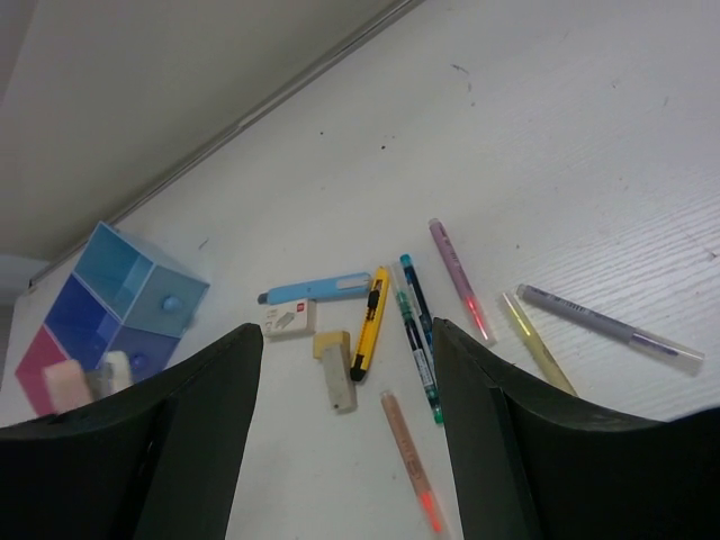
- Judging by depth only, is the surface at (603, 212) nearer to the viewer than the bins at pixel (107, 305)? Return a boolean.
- True
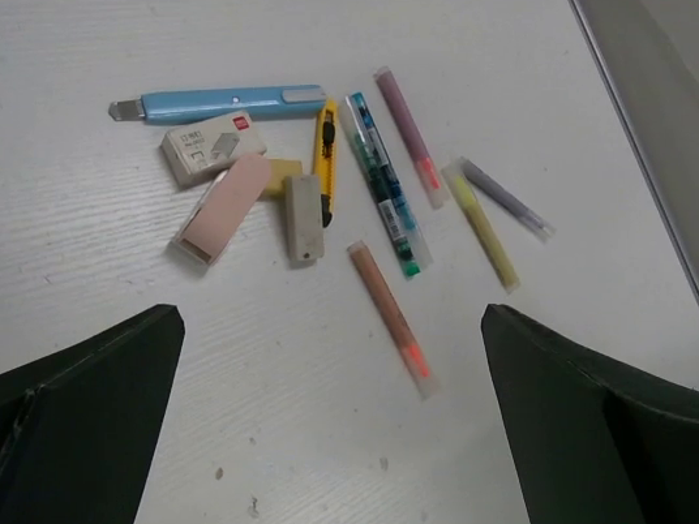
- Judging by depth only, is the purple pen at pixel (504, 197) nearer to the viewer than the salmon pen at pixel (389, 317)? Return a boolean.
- False
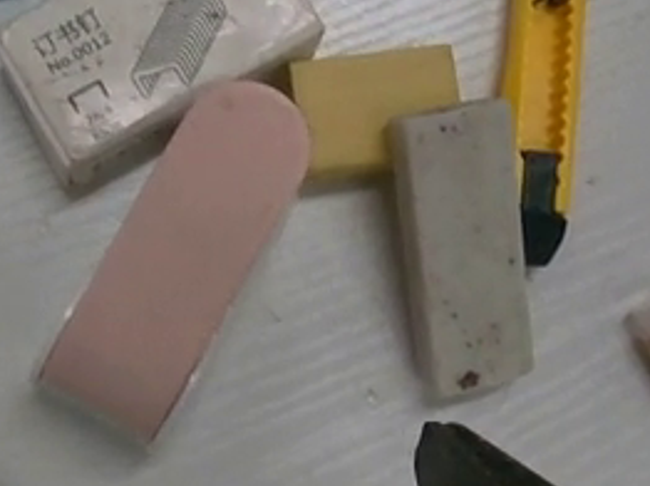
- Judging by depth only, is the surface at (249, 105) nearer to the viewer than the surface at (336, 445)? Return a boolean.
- True
